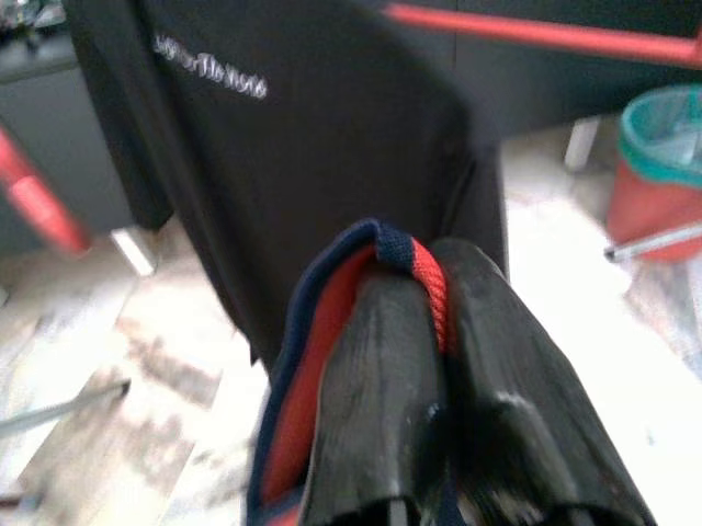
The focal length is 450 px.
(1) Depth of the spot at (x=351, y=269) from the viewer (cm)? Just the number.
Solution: 7.9
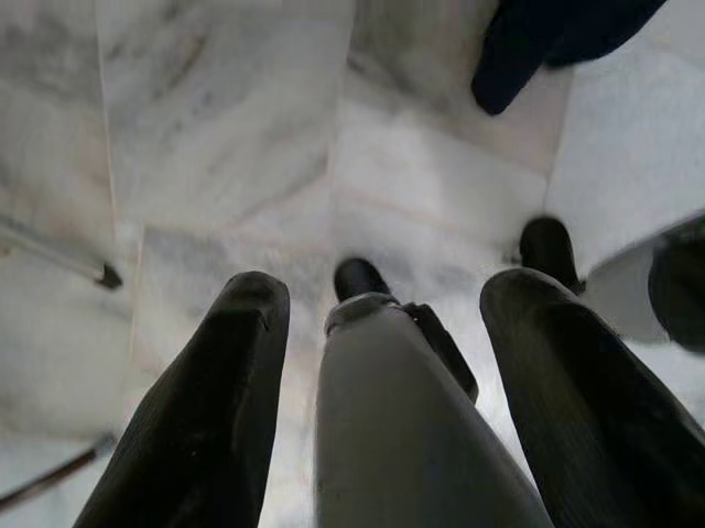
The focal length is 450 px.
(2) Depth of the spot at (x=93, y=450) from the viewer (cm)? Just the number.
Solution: 63.4
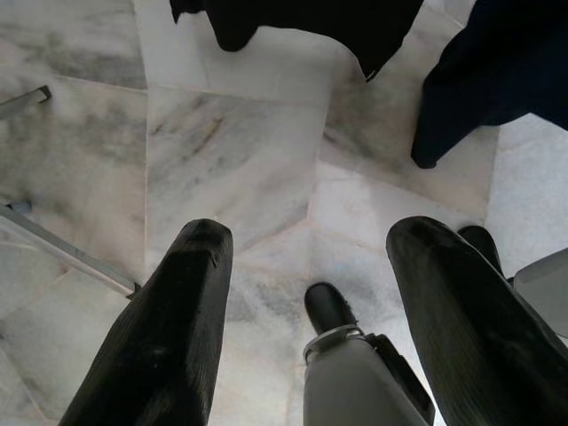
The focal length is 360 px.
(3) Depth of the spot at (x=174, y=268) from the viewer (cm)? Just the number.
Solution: 7.0
